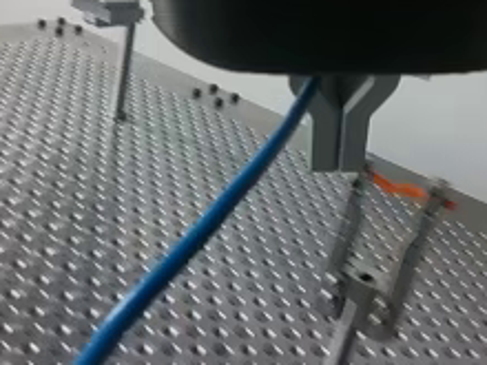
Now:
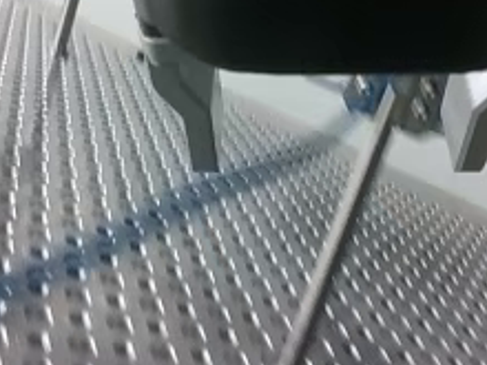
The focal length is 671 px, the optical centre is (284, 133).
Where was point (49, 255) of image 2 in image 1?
out of view
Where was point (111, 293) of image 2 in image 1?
out of view
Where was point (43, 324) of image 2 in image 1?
out of view
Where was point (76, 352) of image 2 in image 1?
out of view
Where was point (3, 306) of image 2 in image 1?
out of view
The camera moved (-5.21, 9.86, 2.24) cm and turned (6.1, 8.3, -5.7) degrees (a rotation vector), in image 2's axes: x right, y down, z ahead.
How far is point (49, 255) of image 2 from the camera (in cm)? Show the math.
In image 1: out of view, so can't triangulate
Depth ≈ 27.4 cm
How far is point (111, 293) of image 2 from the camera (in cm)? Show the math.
In image 1: out of view, so can't triangulate
Depth ≈ 26.5 cm
